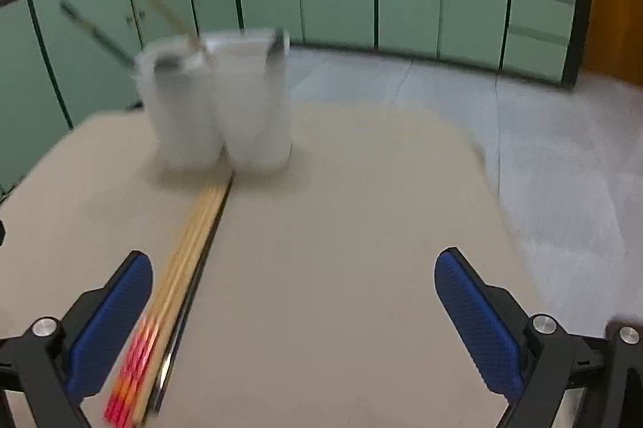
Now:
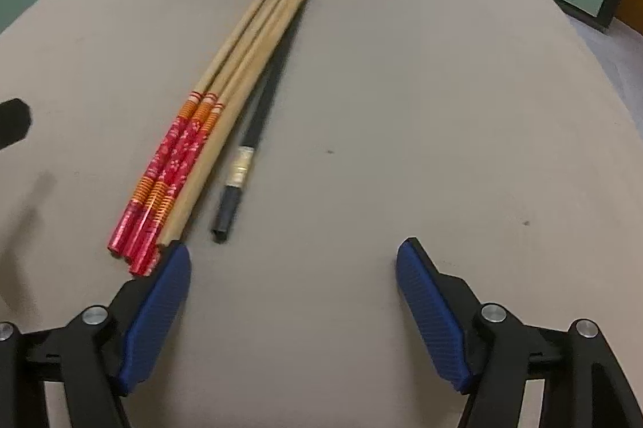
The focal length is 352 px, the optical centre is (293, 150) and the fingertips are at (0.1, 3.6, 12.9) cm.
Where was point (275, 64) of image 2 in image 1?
[191, 290]
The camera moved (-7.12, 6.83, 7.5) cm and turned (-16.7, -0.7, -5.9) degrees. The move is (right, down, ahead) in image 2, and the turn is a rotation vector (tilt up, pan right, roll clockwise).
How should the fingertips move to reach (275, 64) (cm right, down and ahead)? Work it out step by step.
In image 1: (191, 290)
Lens distortion: too large to triangulate
Depth by eye ≈ 18.9 cm
Right of the camera = (x - centre x) × depth / focal length = (275 - 293) × 18.9 / 352 = -1.0 cm
Down from the camera = (y - centre y) × depth / focal length = (64 - 150) × 18.9 / 352 = -4.6 cm
Offset = (right, down, depth) - fingertips = (-1.0, -4.6, 18.9) - (0.1, 3.6, 12.9) = (-1.1, -8.2, 6.0) cm
Would the fingertips close on that exact spot? no
